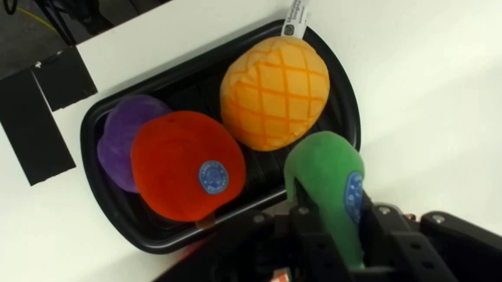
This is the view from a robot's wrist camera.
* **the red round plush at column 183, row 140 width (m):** 0.071
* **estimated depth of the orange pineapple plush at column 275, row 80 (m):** 0.225
